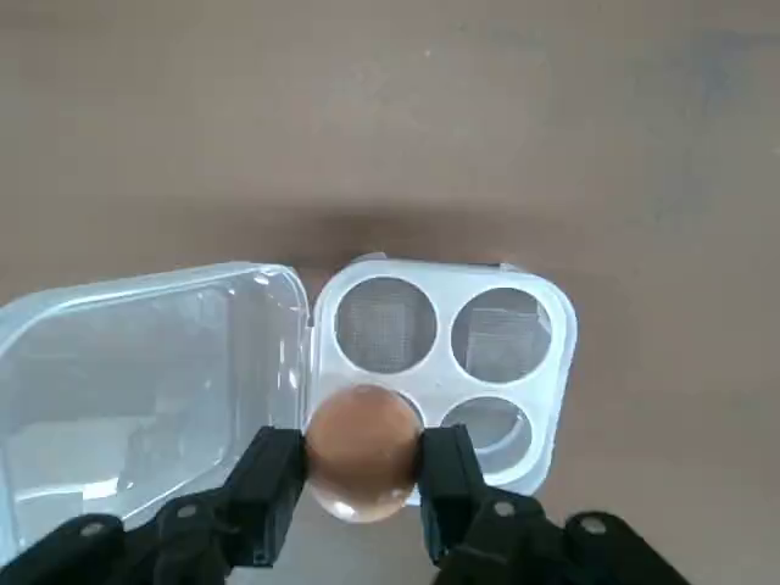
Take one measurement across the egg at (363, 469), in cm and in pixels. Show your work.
Real span ≈ 3.7 cm
Edge pixels: (363, 385), (363, 522)
Apparent span = 522 - 385 = 137 px
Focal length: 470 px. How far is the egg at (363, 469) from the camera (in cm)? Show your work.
Depth = focal length × real span / apparent span = 470 × 3.7 / 137 = 12.7 cm
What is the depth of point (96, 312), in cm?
12.8
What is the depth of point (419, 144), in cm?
19.9
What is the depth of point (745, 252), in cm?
21.3
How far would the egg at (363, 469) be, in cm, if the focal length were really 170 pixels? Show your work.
Depth = focal length × real span / apparent span = 170 × 3.7 / 137 = 4.6 cm
